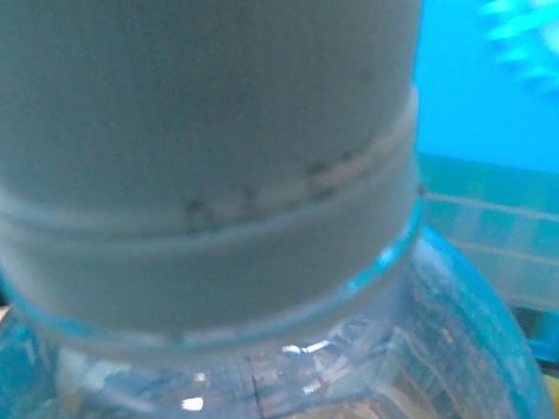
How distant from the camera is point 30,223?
155 millimetres

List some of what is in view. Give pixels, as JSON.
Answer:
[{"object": "clear plastic bottle", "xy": [265, 386]}]

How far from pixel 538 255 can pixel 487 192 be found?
61mm

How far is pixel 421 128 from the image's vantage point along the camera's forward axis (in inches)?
12.44

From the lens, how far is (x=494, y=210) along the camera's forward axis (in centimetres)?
32.8

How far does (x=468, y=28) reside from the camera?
28.0 cm

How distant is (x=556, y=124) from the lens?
0.29 m

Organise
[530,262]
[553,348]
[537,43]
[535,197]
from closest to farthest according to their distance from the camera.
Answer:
[537,43]
[535,197]
[530,262]
[553,348]

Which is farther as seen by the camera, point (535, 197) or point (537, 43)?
point (535, 197)

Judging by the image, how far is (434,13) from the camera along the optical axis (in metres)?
0.28

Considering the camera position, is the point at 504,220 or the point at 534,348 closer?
the point at 504,220

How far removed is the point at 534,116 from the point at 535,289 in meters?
0.13

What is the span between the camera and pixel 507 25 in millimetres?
273

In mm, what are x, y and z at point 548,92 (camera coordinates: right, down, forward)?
(166, -72, 284)

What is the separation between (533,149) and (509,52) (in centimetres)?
6.5

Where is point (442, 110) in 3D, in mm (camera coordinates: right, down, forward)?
(108, -66, 307)

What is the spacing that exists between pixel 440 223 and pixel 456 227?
12 millimetres

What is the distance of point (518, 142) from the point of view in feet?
0.99
